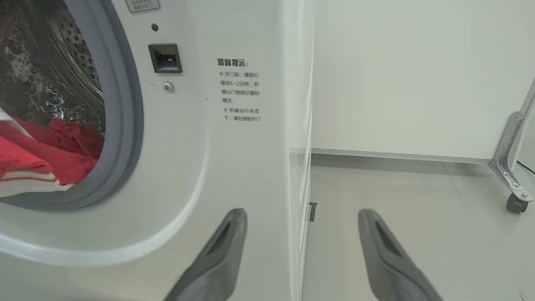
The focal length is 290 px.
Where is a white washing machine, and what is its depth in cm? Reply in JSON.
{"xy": [196, 77], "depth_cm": 20.6}
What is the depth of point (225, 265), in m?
0.08
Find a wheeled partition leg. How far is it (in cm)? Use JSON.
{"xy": [520, 198], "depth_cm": 71.7}
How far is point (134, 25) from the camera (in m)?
0.20
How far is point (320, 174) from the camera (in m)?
0.89
